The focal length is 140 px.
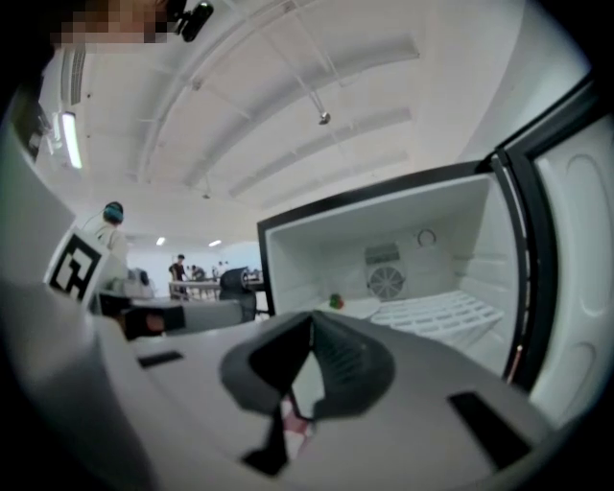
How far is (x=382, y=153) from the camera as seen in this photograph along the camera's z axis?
2996 millimetres

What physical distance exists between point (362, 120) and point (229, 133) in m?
2.691

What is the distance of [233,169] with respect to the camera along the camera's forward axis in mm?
3201

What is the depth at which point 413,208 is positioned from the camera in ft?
0.639

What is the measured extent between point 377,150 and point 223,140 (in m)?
3.454

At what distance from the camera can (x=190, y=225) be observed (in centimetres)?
331.0

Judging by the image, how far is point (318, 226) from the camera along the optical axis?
23.9cm

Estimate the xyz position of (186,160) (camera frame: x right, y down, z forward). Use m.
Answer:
(-2.846, -1.898, 2.461)

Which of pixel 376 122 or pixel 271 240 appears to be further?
pixel 376 122

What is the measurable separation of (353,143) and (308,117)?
3.922 feet

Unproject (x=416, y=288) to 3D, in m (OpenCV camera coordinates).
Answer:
(0.266, 0.114, 0.302)

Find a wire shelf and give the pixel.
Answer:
[436, 312]

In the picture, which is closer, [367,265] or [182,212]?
[367,265]

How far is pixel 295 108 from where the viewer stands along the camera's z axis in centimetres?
201.4

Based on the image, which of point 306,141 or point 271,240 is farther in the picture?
point 306,141

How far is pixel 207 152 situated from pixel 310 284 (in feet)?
12.383

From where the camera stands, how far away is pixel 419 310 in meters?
0.221

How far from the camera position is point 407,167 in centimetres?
293.9
